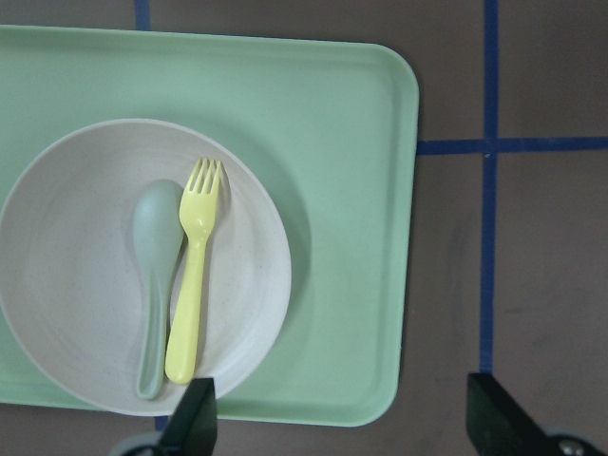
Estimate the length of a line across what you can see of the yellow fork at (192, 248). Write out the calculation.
True size ~ 15.8 cm
Endpoints: (175, 382), (204, 158)
Apparent size = sqrt((204 - 175)**2 + (382 - 158)**2) = 226 px
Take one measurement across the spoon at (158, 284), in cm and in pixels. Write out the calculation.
True size ~ 15.0 cm
Endpoints: (158, 180), (158, 392)
Apparent size = 392 - 180 = 212 px
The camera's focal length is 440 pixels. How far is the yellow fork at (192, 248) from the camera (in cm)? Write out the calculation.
Distance from the camera = focal length * true size / apparent size = 440 * 15.8 / 226 = 30.8 cm
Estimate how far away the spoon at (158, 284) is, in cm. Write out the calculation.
Distance from the camera = focal length * true size / apparent size = 440 * 15.0 / 212 = 31.1 cm
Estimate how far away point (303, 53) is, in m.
0.300
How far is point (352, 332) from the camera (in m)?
0.325
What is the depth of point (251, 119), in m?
0.308
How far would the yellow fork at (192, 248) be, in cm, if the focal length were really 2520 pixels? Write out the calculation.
Distance from the camera = focal length * true size / apparent size = 2520 * 15.8 / 226 = 176.2 cm
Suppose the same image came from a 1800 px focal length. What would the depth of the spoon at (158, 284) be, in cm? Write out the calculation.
Distance from the camera = focal length * true size / apparent size = 1800 * 15.0 / 212 = 127.4 cm
